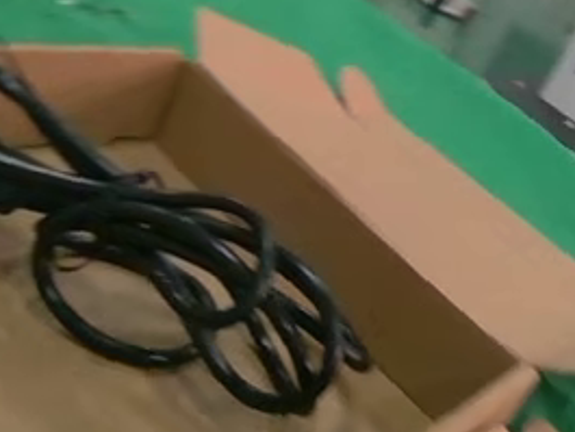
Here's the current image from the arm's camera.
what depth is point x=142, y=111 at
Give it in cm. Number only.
45.4
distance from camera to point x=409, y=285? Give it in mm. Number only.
378
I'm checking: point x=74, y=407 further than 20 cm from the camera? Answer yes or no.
yes
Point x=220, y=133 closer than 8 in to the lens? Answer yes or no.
no
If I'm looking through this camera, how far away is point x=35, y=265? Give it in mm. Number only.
333
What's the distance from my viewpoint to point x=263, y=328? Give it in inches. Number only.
13.5
